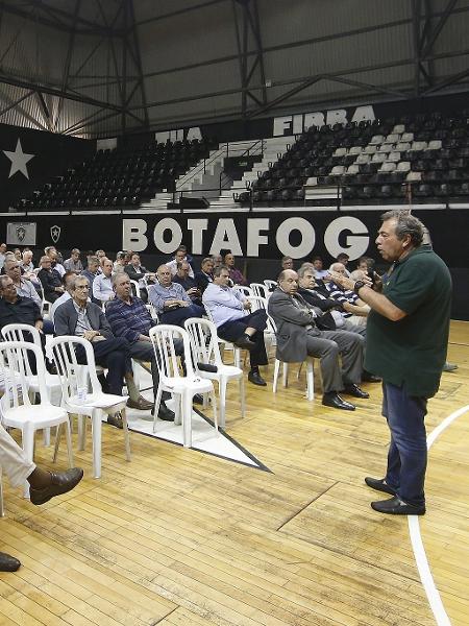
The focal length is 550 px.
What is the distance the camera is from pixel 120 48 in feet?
54.5

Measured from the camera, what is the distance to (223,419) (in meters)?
4.18

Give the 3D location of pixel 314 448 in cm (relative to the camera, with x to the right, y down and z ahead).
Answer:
(54, 91, 375)

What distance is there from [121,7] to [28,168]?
215 inches

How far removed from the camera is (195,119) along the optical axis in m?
16.2

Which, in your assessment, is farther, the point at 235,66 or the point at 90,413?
the point at 235,66

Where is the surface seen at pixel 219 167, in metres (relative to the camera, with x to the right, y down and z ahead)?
(-0.42, -4.07, 15.47)

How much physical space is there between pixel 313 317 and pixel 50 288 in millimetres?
4266

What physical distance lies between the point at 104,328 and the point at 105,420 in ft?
2.35

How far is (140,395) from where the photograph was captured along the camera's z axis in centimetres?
458

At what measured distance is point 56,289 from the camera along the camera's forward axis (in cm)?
779

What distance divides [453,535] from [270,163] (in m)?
12.5

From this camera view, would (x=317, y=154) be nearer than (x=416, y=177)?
No

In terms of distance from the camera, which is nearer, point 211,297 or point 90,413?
point 90,413

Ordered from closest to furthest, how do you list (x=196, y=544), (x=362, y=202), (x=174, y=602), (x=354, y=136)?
(x=174, y=602) < (x=196, y=544) < (x=362, y=202) < (x=354, y=136)

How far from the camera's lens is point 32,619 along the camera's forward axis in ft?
6.57

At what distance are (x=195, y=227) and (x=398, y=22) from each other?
6.49 metres

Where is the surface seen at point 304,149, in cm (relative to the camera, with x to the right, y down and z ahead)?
(169, -391, 1324)

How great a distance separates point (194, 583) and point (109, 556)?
425 mm

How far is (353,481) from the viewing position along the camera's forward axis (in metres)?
3.23

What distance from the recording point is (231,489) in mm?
3092

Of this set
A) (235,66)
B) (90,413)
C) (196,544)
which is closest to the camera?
(196,544)

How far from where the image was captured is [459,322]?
912 cm
